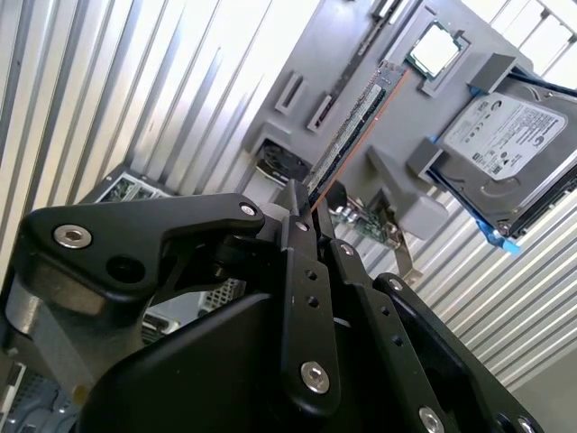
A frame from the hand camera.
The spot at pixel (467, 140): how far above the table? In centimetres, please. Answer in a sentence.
It's 5.0 centimetres up.
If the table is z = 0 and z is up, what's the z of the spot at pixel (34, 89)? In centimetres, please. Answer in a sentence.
Its height is 0.0 centimetres.
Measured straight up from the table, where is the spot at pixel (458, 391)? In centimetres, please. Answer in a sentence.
It's 30.9 centimetres up.
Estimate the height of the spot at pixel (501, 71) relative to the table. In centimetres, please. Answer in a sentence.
Its height is 3.5 centimetres.
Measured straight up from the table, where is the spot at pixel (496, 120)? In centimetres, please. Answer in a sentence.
It's 6.4 centimetres up.
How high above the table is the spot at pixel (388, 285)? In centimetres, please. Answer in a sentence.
Its height is 27.6 centimetres.
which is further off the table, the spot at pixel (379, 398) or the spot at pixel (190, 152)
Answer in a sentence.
It's the spot at pixel (379, 398).
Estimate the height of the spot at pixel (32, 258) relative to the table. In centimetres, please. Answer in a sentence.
It's 31.0 centimetres up.
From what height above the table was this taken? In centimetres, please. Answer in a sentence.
The camera is at 36.1 centimetres.
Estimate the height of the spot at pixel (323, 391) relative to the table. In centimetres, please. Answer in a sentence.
It's 32.3 centimetres up.
